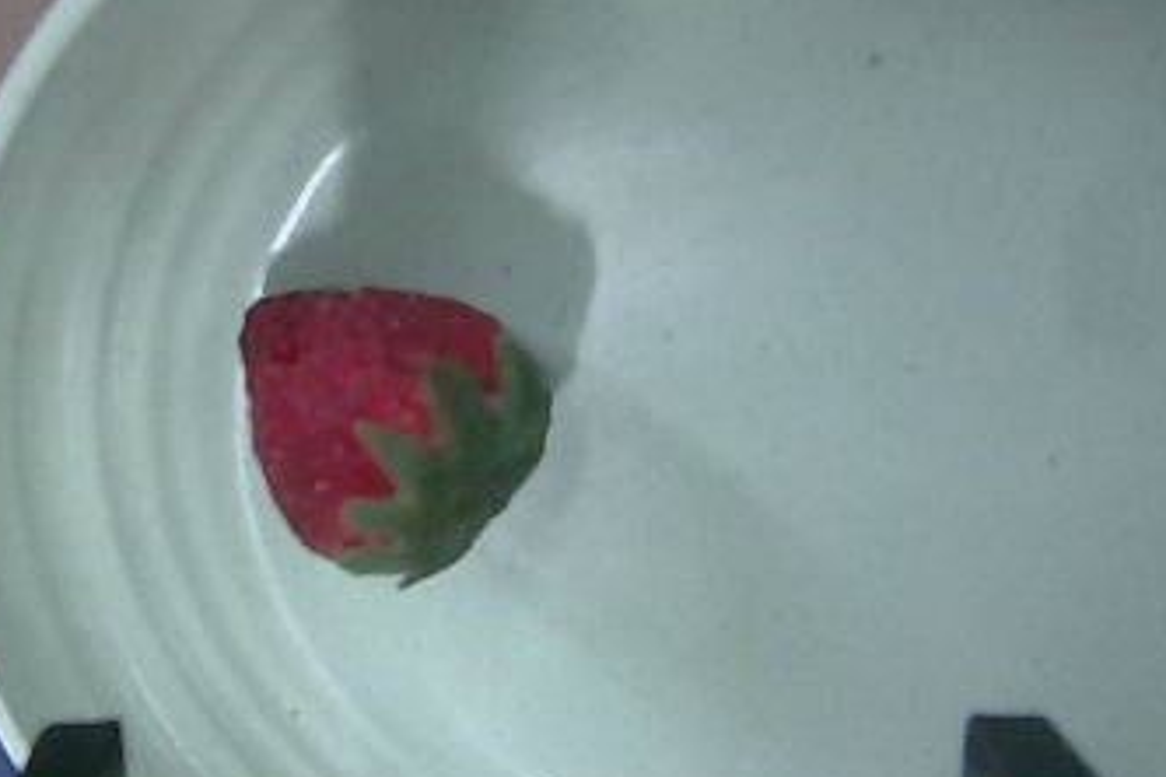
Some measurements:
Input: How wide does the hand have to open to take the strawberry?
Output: About 0.030m across.
